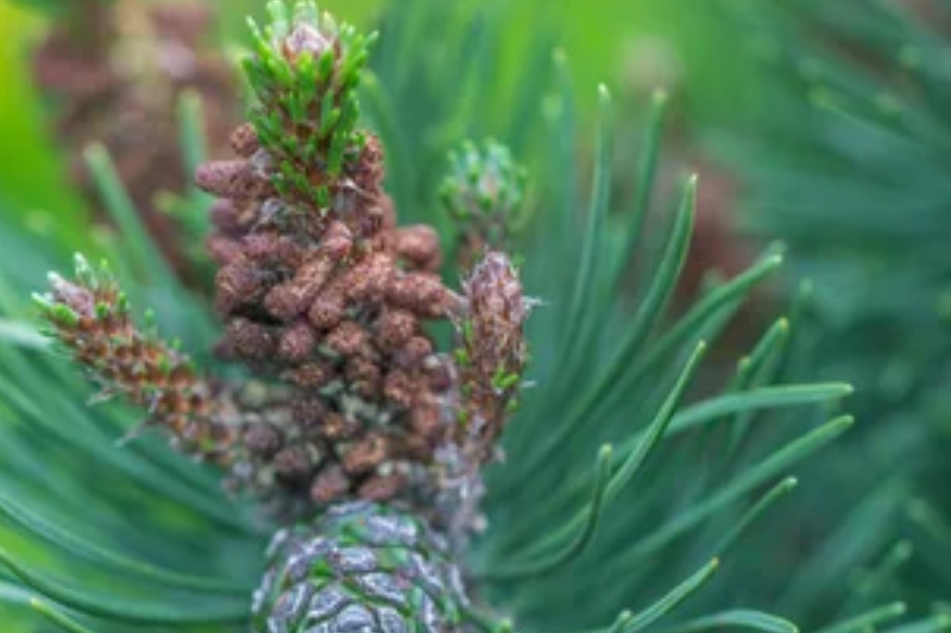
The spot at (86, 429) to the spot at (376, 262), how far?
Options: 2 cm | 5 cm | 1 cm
5 cm
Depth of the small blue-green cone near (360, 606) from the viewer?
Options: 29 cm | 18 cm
29 cm
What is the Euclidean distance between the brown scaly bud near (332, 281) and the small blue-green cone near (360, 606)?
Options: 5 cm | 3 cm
3 cm
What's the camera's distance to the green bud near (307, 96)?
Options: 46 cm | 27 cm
27 cm
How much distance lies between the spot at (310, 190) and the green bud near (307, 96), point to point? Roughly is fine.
1 cm
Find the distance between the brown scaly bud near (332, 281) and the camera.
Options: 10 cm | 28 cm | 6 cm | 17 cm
28 cm
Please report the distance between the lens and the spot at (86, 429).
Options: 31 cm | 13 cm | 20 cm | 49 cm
31 cm
